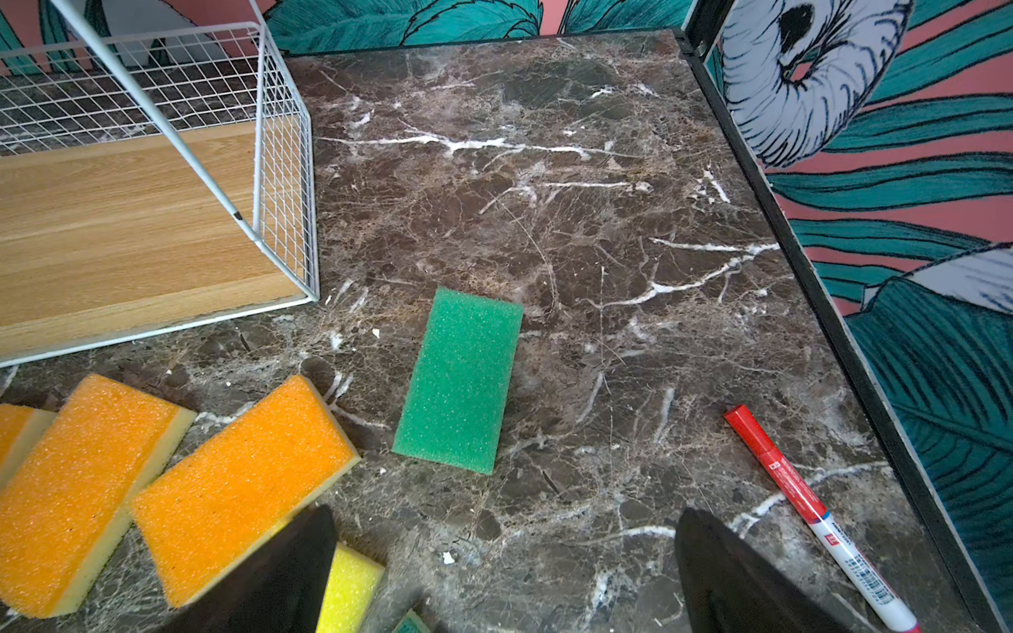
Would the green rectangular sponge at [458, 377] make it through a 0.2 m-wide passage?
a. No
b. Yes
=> b
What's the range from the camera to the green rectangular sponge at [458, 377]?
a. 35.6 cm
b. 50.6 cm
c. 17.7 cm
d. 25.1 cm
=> d
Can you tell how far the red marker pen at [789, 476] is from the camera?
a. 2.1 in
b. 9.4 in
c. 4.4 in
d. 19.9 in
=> b
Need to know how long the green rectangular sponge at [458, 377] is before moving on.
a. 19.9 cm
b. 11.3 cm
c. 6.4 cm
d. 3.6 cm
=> b
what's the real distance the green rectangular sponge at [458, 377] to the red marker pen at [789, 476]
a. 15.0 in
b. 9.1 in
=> b
